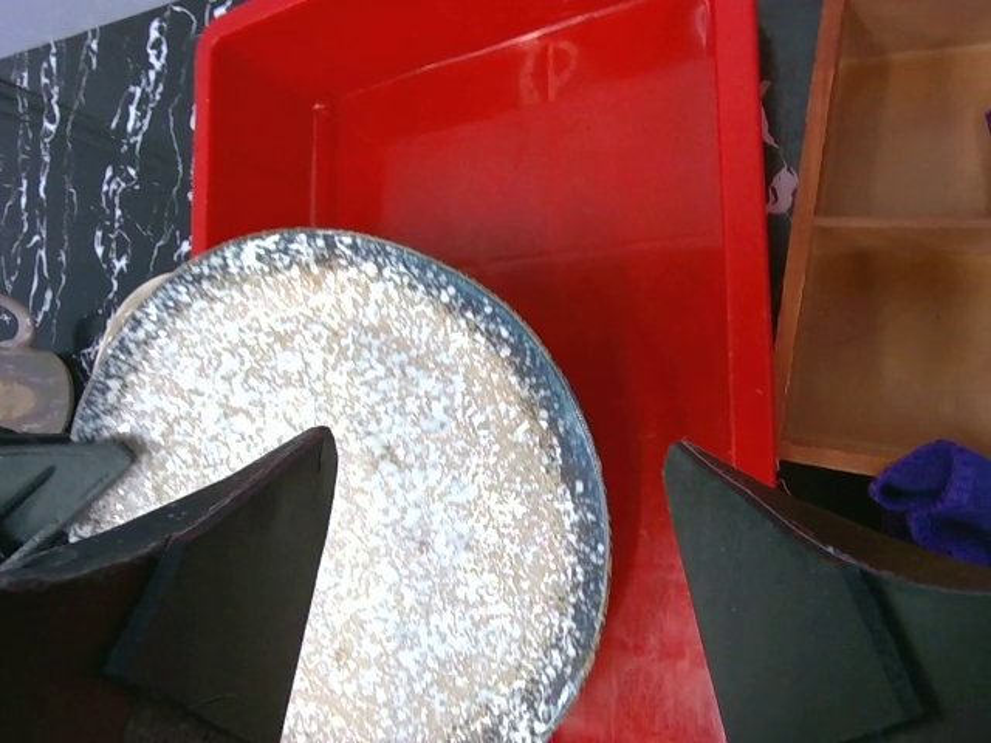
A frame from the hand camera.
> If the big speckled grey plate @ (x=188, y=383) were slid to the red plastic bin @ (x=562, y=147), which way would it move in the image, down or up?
up
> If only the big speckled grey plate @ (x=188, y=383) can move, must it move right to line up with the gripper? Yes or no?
yes
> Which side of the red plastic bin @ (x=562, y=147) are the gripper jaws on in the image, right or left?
left
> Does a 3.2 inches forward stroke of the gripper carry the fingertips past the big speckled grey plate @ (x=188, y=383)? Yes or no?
no
